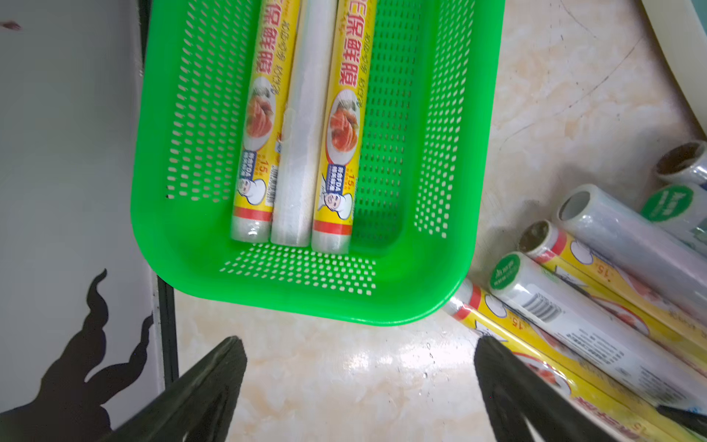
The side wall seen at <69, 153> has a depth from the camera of 25.6 cm.
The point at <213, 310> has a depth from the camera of 28.4 cm.
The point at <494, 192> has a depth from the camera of 27.1 cm.
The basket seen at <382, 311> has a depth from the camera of 18.5 cm.
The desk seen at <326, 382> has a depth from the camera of 27.9 cm.
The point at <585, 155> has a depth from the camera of 26.7 cm.
